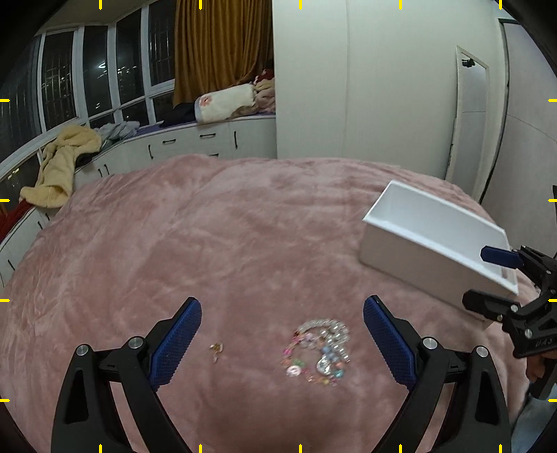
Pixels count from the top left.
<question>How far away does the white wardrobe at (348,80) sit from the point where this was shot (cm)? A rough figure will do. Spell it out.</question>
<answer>ninety centimetres</answer>
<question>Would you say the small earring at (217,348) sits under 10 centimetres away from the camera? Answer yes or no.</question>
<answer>no</answer>
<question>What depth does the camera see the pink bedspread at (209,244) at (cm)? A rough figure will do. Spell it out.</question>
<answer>thirty-seven centimetres</answer>
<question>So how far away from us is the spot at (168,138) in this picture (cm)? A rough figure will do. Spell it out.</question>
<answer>one hundred forty-one centimetres</answer>
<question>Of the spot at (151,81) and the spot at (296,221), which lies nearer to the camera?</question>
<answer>the spot at (296,221)</answer>
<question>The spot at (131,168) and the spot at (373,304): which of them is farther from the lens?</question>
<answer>the spot at (131,168)</answer>
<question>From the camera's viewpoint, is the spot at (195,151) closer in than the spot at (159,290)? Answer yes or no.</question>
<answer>no</answer>
